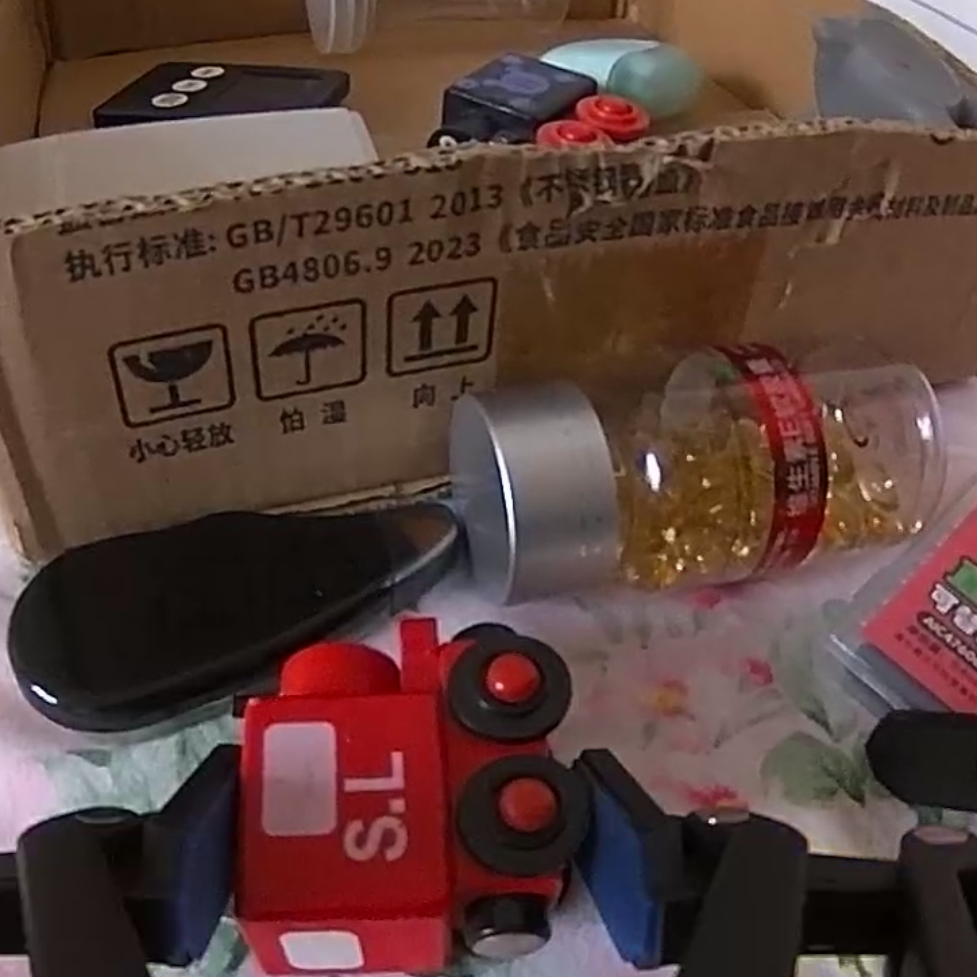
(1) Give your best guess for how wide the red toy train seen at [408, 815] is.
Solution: About 4.7 cm, judging by the image.
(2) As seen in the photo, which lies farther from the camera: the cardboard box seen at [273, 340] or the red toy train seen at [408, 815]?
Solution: The cardboard box is the farther one.
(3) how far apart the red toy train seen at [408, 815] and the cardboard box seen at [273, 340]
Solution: Somewhere around 8.3 cm.
